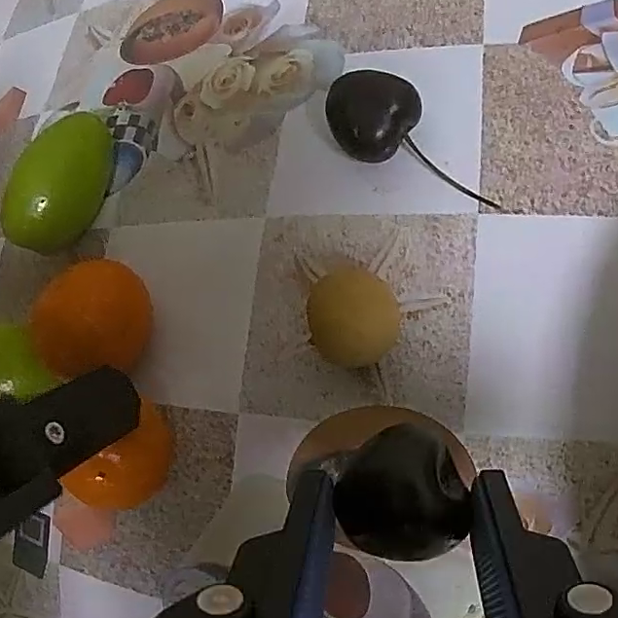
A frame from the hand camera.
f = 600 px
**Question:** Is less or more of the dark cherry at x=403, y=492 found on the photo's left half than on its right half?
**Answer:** Less.

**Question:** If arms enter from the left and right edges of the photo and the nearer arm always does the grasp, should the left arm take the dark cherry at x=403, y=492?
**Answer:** No.

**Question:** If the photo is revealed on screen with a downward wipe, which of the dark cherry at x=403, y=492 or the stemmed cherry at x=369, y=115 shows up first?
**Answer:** The stemmed cherry.

